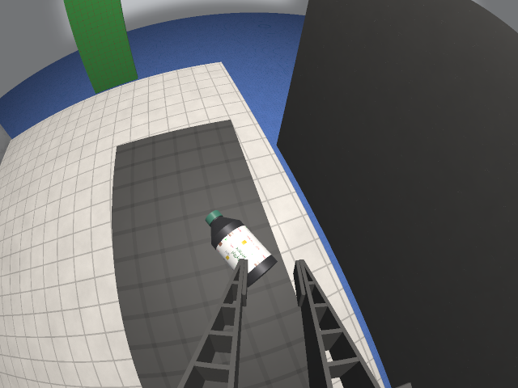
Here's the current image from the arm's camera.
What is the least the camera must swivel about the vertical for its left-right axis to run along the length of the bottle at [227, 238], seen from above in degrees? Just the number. 48
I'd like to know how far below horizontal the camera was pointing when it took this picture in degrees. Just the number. 60
